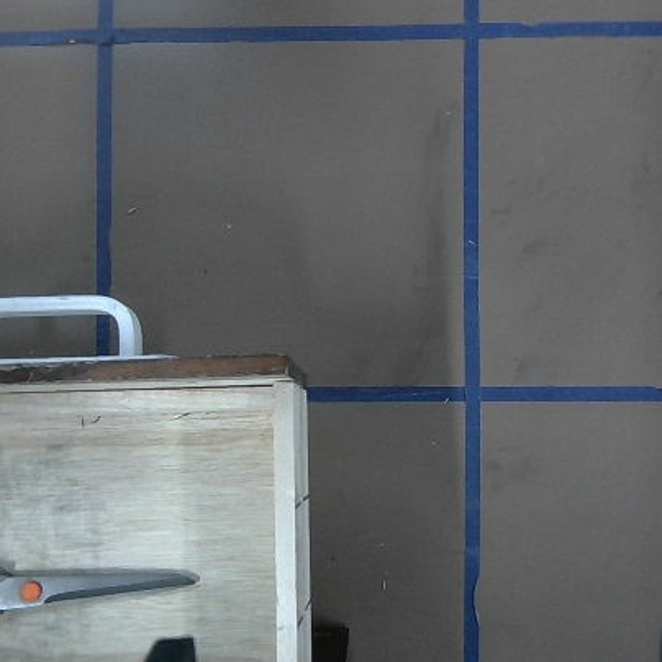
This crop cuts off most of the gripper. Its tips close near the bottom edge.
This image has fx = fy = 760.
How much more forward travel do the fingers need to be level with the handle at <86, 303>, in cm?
19.8 centimetres
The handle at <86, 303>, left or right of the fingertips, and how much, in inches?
left: 5.7 inches
